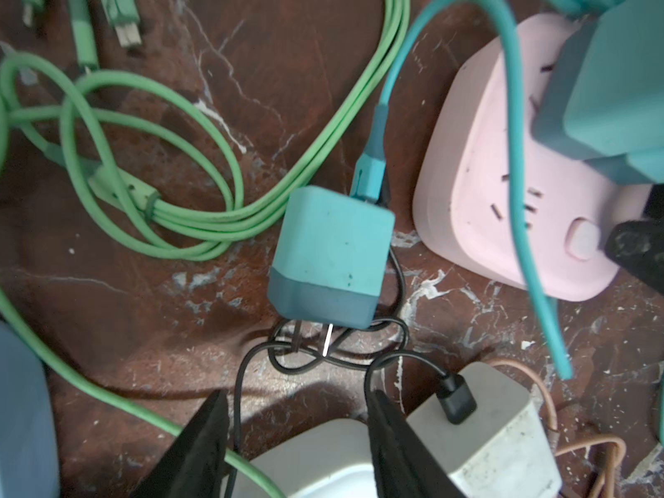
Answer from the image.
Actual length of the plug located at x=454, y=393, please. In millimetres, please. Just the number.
22

